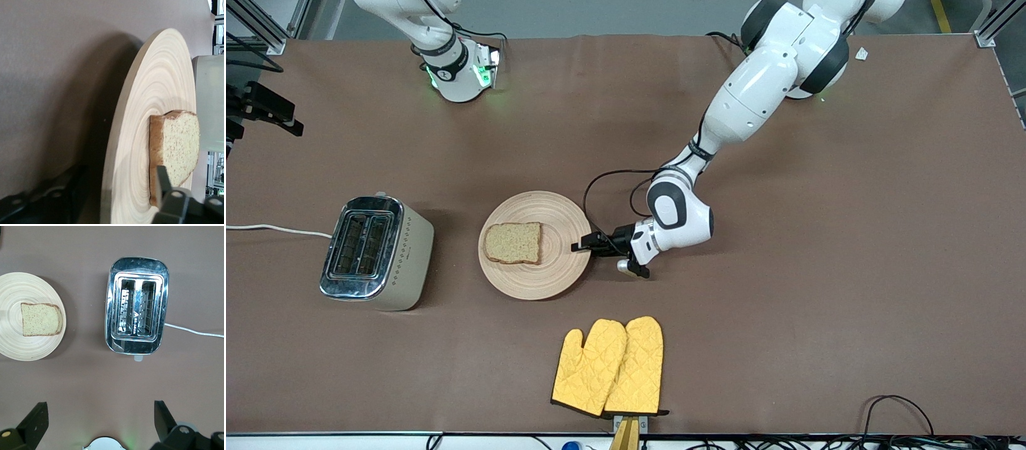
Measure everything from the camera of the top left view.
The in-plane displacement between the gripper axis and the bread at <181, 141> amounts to 3in to the right and 0in up.
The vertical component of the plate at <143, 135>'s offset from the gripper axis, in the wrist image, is 1in up.
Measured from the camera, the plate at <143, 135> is 8in away.
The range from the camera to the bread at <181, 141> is 10in.
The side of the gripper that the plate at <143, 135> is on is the right.
